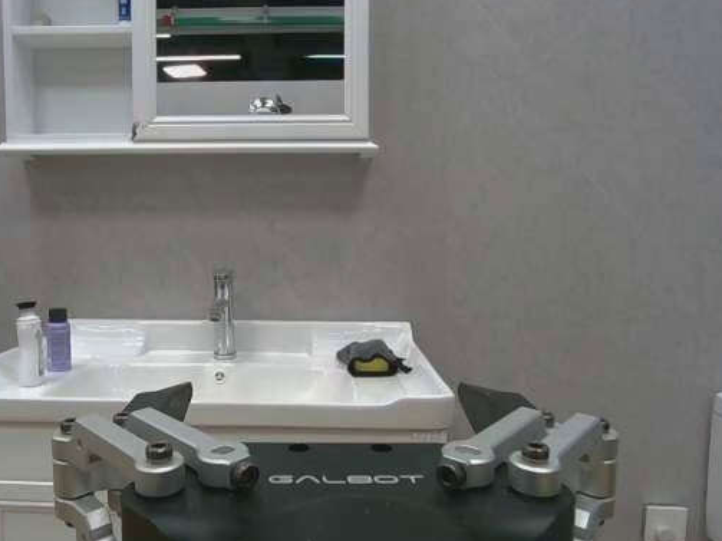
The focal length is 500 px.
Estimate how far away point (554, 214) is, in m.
1.077
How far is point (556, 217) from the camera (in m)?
1.078
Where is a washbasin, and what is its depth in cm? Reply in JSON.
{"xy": [284, 382], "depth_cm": 97.6}
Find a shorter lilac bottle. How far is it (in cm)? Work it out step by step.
Location: (58, 326)
Edge pixels: (57, 307), (60, 372)
Size in pixels = √((60 - 57)² + (372 - 307)²) = 65 px
Actual size ≈ 12.6 cm
Depth = focal length · actual size / size in pixels = 500 · 12.6 / 65 = 96.9 cm
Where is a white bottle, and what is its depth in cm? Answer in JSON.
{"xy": [29, 332], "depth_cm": 85.1}
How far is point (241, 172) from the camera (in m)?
1.098
